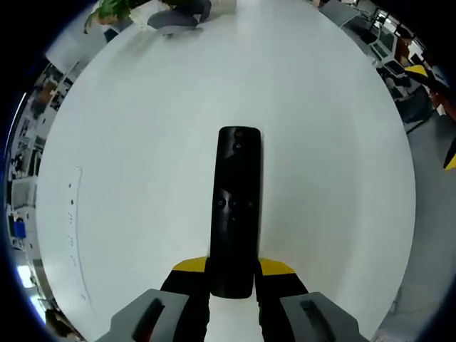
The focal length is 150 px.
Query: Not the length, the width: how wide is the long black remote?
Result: 1.4in.
